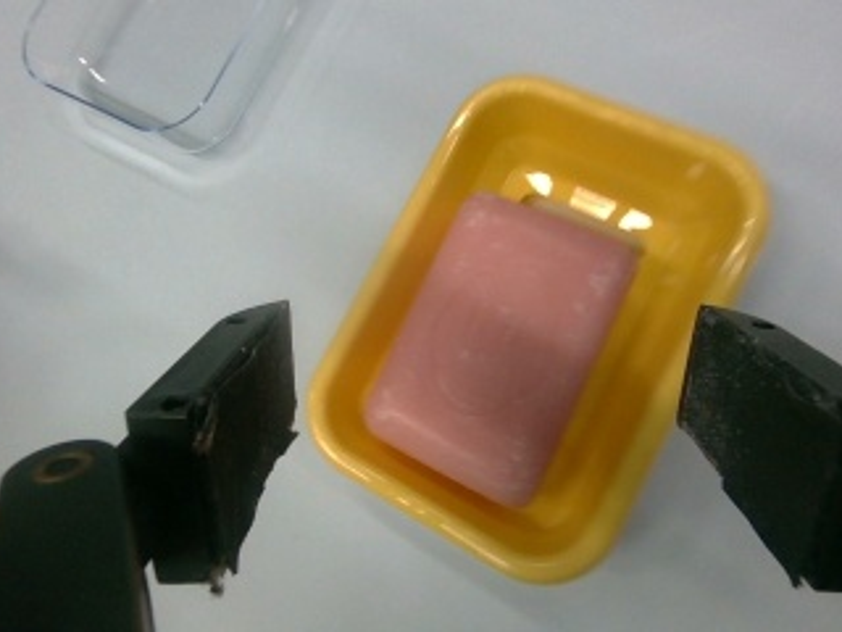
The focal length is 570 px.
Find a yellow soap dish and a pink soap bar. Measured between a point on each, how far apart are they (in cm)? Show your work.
Yellow soap dish: pixel (545, 140), depth: about 18.0 cm
Pink soap bar: pixel (474, 388), depth: about 15.1 cm
Gap across the image: about 7.8 cm
Depth gap = 18.0 - 15.1 = 2.9 cm
Distance = sqrt(gap across the image^2 + depth gap^2) = sqrt(7.8^2 + 2.9^2) = 8.3 cm
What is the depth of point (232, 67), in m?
0.237
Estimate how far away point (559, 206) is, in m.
0.187
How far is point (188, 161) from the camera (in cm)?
23.5
